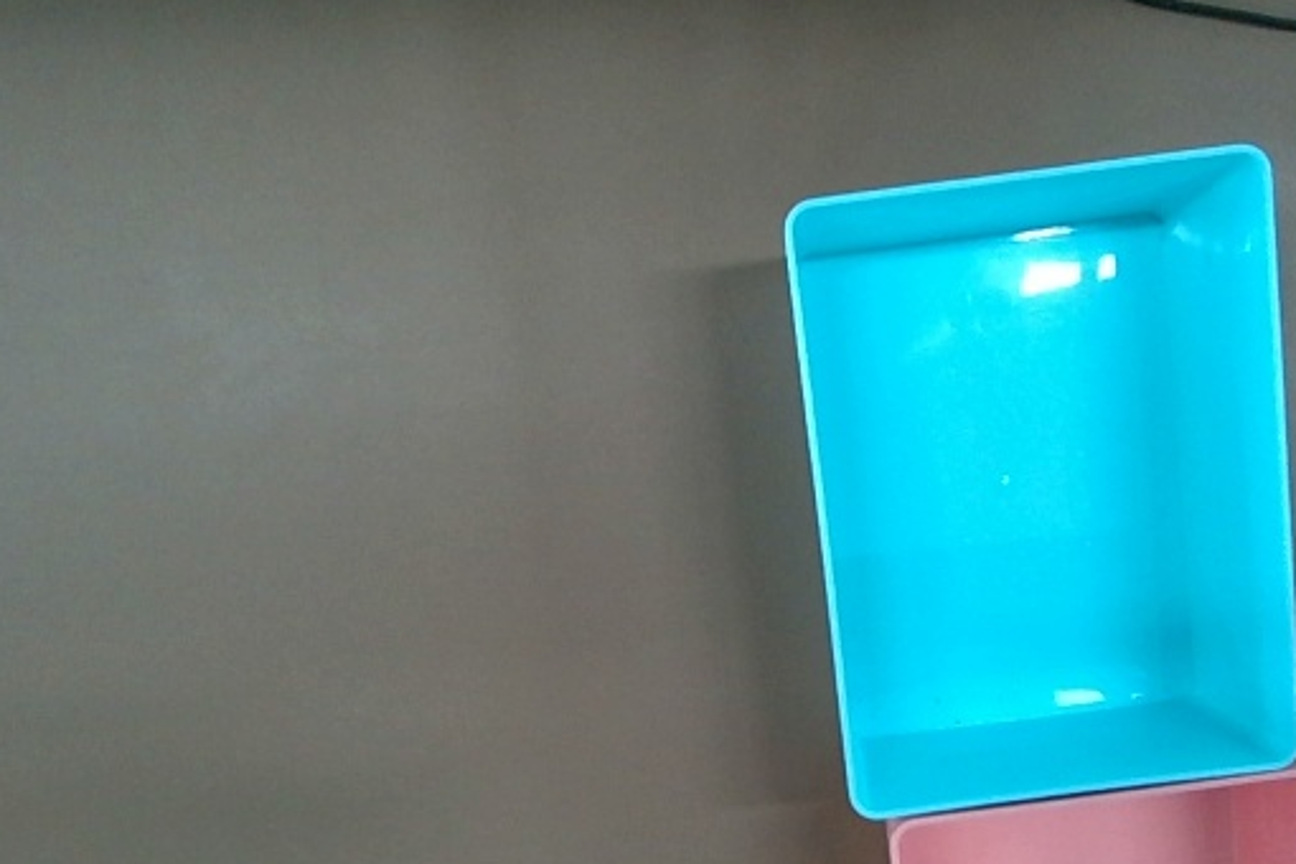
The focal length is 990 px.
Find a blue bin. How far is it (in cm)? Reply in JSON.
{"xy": [1043, 354], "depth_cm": 58.0}
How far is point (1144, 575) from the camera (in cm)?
59.6
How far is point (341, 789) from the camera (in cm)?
61.7
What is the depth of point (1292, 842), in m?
0.558
